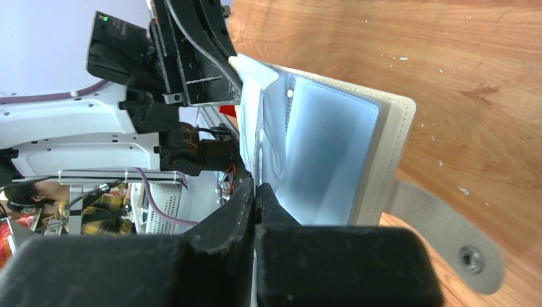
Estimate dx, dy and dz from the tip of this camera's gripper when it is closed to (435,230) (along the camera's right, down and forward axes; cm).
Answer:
(13.5, 4.3, 6.0)

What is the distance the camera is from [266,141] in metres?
0.155

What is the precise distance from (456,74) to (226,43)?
19.0 centimetres

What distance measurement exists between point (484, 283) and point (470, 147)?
0.301 ft

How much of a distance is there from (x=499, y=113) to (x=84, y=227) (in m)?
1.720

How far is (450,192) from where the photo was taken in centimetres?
20.6

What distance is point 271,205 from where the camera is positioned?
0.336 ft

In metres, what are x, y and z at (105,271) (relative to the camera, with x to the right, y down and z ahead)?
(-0.018, 0.013, 0.031)

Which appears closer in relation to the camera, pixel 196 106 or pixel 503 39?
pixel 503 39

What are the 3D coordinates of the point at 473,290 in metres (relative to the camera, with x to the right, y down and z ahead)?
(0.142, 0.096, 0.188)

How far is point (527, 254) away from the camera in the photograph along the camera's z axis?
0.167 metres

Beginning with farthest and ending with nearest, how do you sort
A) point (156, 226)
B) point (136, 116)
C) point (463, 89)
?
point (156, 226), point (136, 116), point (463, 89)

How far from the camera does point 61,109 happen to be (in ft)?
1.128

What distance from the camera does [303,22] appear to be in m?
0.388

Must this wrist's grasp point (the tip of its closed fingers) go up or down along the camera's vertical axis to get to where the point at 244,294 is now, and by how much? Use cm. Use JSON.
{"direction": "down", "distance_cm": 2.0}

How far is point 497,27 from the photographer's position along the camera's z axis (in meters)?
0.188

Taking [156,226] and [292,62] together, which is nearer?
[292,62]

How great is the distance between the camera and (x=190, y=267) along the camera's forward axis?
1.43 inches

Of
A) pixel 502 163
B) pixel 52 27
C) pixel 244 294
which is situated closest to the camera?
pixel 244 294

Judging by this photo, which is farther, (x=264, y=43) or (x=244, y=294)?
(x=264, y=43)

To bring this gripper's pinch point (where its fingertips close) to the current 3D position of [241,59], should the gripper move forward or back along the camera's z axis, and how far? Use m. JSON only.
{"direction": "forward", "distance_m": 0.072}

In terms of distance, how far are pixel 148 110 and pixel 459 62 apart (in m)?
0.347

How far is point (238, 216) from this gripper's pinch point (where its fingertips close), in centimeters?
5.8

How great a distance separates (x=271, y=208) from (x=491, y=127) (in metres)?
0.179

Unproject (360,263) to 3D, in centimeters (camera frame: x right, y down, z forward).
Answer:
(1.1, 1.3, 3.1)

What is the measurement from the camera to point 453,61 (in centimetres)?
21.1
